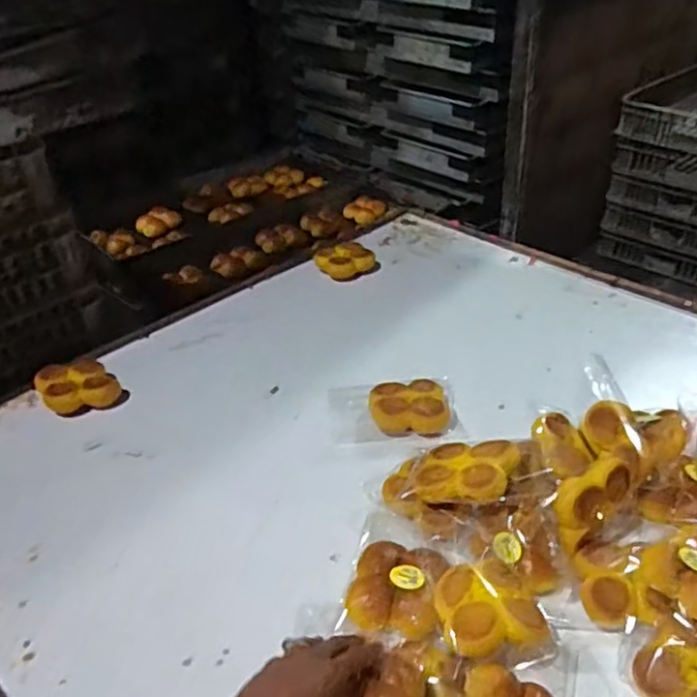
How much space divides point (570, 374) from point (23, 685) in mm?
851

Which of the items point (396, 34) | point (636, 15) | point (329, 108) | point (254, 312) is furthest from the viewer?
point (329, 108)

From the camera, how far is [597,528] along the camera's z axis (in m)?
0.721

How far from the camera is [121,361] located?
1144mm

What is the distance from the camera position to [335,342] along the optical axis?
3.874 feet

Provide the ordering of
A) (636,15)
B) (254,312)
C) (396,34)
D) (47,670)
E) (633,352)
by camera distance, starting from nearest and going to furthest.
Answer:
(47,670) < (633,352) < (254,312) < (636,15) < (396,34)

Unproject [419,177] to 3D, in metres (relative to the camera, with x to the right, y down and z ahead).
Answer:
(0.209, -0.480, 1.901)

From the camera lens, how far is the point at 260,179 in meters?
2.069

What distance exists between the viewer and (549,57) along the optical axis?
59.00 inches

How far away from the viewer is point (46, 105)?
97.7cm

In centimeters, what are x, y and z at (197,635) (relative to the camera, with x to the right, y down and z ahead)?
(-17.1, 32.9, 72.2)

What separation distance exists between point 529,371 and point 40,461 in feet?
2.496

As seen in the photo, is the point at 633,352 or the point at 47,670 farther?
the point at 633,352

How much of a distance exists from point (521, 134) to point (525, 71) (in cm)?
13.4

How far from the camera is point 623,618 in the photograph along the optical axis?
0.643 meters

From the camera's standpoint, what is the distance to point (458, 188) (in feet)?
5.959

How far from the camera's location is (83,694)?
68.0cm

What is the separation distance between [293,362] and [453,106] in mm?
940

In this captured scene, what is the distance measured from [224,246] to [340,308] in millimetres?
556

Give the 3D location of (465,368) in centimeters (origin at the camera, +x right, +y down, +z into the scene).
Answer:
(19.9, 3.6, 108.8)

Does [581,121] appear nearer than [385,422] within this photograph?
No

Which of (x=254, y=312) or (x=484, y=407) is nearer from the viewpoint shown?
(x=484, y=407)

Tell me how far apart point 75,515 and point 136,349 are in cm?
36.8
